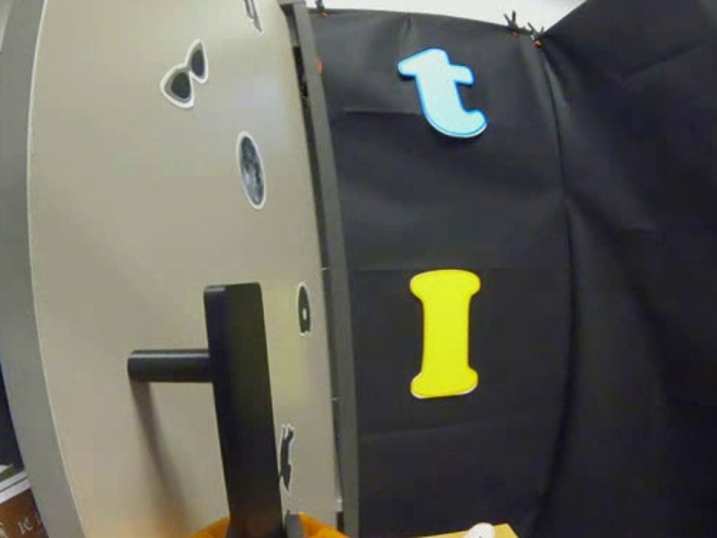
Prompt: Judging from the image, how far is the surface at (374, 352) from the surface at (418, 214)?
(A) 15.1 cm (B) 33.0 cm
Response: B

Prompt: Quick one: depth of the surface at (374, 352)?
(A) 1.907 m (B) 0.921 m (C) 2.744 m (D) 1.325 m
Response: B

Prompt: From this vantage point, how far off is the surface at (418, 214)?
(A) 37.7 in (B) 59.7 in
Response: A

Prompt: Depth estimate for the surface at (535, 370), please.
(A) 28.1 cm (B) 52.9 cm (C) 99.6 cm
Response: C

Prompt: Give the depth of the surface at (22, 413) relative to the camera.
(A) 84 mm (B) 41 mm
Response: A

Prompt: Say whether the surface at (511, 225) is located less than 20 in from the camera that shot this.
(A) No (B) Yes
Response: A

